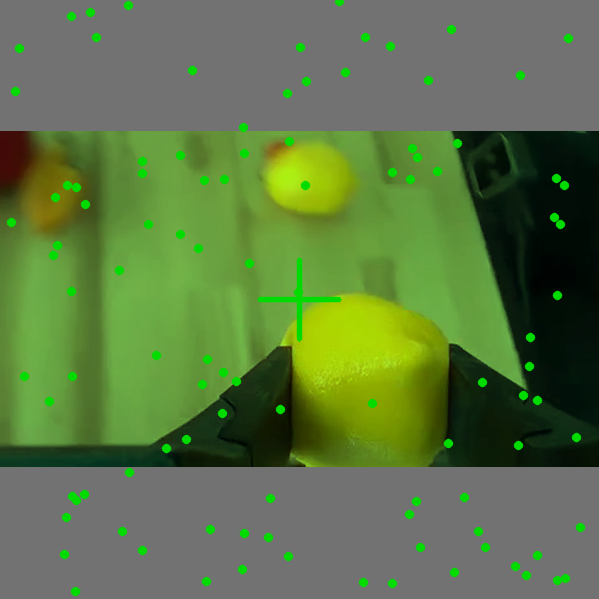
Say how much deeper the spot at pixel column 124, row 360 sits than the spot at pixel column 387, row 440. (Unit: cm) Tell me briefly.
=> 16.4 cm, approximately.
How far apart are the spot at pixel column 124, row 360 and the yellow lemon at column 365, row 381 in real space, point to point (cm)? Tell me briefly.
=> Roughly 20.6 cm.
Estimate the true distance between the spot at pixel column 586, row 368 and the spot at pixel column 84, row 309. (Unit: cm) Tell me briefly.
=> Just about 45.8 cm.
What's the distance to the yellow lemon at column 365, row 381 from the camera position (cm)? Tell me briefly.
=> Roughly 8.7 cm.
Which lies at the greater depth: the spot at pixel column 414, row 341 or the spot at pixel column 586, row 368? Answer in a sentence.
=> That would be the spot at pixel column 586, row 368.
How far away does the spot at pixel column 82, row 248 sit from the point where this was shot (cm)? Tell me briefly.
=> Estimated at 26.6 cm.
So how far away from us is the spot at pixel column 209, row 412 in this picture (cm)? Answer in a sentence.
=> It's roughly 6.9 cm from the lens.
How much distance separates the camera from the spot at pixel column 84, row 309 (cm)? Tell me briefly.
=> About 25.5 cm.
